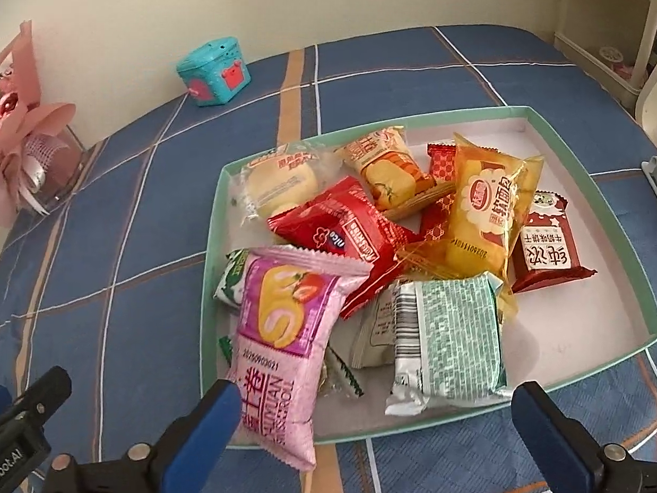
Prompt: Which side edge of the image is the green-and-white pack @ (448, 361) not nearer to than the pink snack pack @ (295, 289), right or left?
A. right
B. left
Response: B. left

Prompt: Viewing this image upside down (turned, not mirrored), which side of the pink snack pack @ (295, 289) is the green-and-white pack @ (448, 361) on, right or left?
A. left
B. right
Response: A. left

